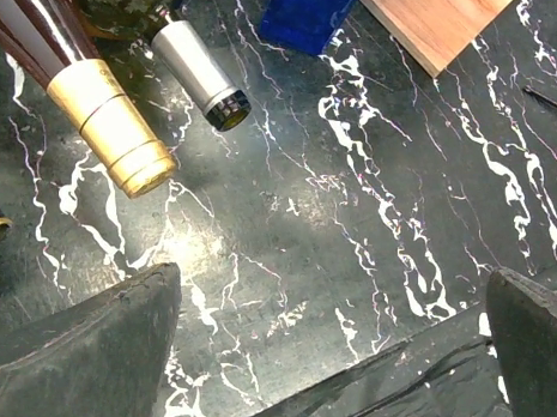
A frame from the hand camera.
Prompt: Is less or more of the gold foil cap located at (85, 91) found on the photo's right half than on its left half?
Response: less

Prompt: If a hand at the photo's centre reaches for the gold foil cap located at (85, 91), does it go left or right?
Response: left

